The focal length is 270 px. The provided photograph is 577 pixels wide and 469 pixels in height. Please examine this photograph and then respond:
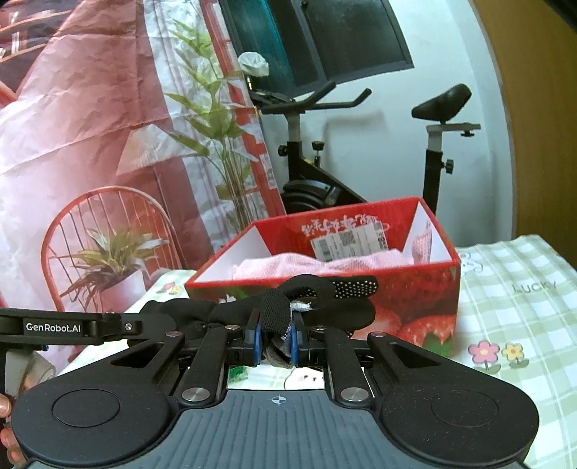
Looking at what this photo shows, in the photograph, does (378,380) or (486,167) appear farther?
(486,167)

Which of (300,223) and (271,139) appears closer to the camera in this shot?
(300,223)

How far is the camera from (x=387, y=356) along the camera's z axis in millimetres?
72

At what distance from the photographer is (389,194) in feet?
3.97

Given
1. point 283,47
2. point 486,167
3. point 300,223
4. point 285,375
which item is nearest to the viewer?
point 285,375

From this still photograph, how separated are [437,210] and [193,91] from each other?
1148mm

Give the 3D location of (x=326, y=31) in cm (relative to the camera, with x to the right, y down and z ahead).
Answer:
(27.2, -120.4, 107.8)

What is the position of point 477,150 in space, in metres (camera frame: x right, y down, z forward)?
(0.869, -0.441, 0.861)

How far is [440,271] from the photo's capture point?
20.4 centimetres

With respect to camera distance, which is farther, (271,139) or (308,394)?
(271,139)

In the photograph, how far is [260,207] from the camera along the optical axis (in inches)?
41.00

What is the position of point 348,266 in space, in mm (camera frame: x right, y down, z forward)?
(92, 18, 336)

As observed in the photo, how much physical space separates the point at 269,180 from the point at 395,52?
93.8 cm

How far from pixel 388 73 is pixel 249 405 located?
1.33m

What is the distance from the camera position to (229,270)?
40.2 centimetres

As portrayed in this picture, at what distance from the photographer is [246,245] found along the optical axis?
0.46 metres

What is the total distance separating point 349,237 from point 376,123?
0.93 meters

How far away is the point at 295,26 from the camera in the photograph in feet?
3.84

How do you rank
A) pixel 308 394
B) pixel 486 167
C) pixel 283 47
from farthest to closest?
pixel 283 47
pixel 486 167
pixel 308 394

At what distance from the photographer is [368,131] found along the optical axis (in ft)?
3.72

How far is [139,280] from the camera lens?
0.69 m

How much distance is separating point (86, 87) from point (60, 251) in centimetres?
45.1

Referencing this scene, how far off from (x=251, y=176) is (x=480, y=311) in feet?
2.92
